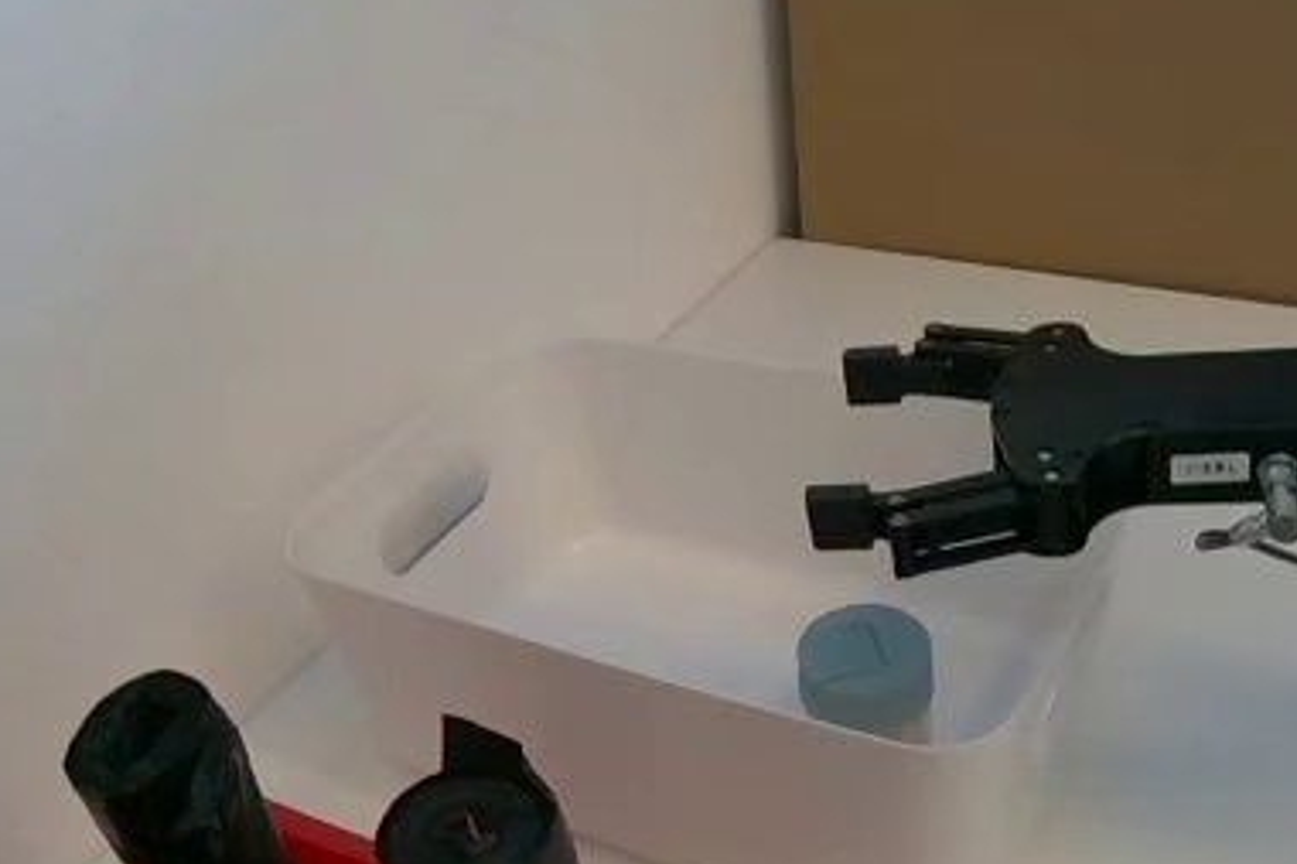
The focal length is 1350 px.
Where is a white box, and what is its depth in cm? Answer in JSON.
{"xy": [571, 565], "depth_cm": 68.2}
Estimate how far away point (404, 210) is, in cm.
64.0
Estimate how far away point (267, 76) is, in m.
0.553
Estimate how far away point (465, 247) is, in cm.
68.6
